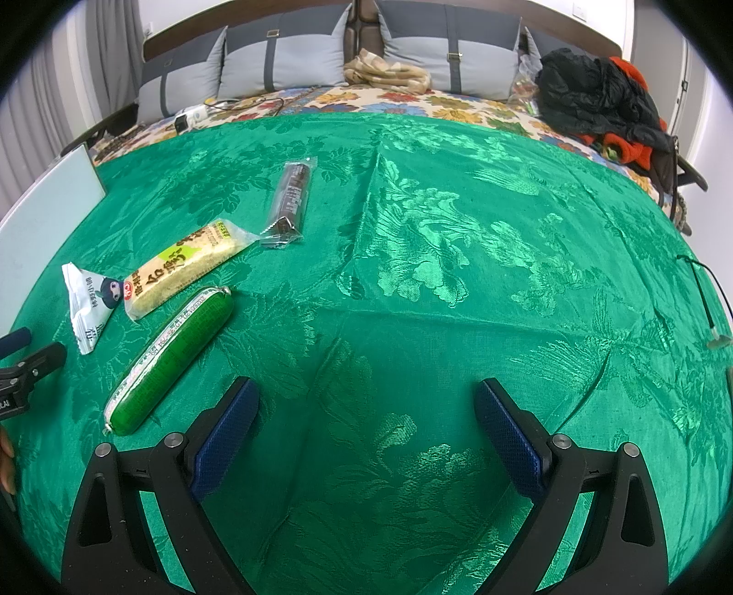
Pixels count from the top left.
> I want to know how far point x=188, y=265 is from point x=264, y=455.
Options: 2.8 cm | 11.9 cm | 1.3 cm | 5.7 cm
11.9 cm
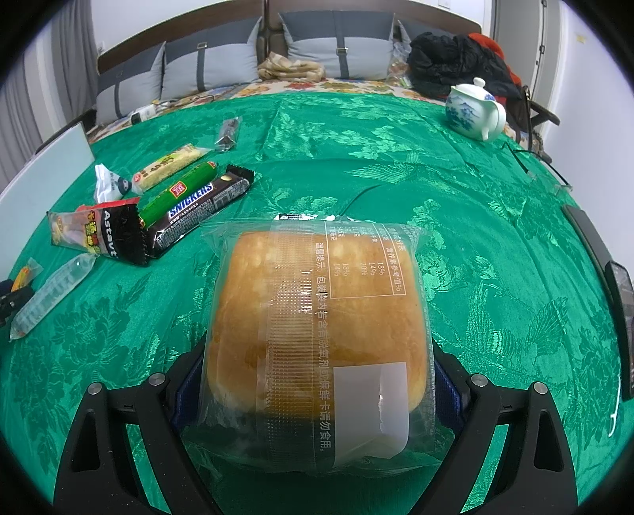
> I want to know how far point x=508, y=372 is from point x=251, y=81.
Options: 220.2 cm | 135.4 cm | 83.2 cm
135.4 cm
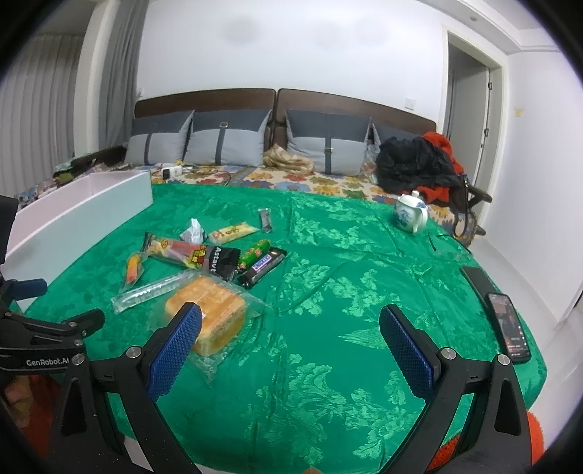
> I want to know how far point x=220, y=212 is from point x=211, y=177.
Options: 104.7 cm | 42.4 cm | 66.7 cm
66.7 cm
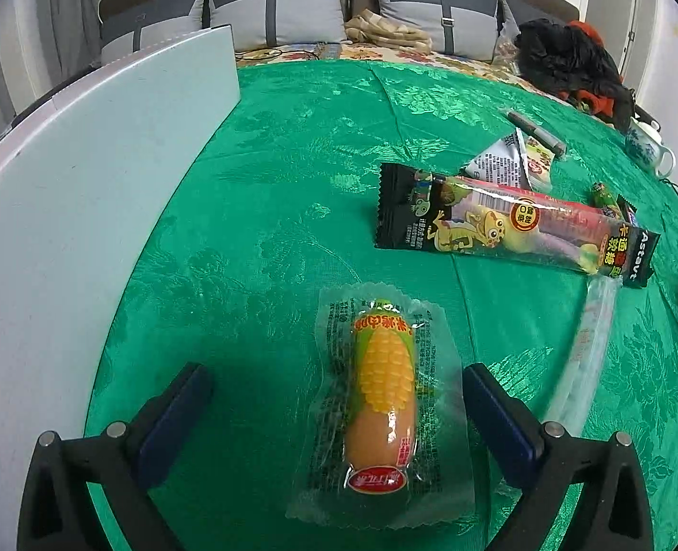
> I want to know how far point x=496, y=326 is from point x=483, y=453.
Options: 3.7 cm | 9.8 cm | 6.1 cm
6.1 cm
